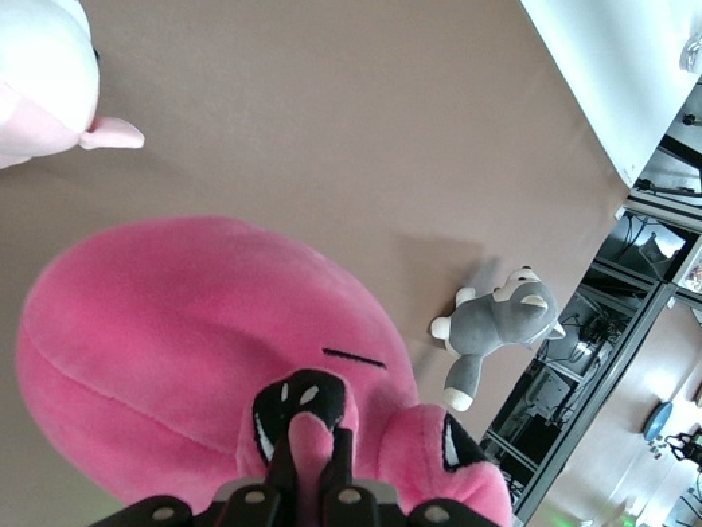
> Need to know how much deeper the spot at <41, 522> is than the spot at <219, 503>. A rough figure will do. Reply in plain English.
The difference in camera distance, the spot at <41, 522> minus the spot at <219, 503>, is 0.46 metres.
> Need to know how much deeper the spot at <573, 10> is than the spot at <292, 331>. A rough figure will do. Reply in plain English.
The difference in camera distance, the spot at <573, 10> minus the spot at <292, 331>, is 0.63 metres.
> Need to know how much deeper the spot at <355, 412> is than the spot at <238, 523>. A rough figure will do. Reply in plain English.
The difference in camera distance, the spot at <355, 412> minus the spot at <238, 523>, is 0.06 metres.
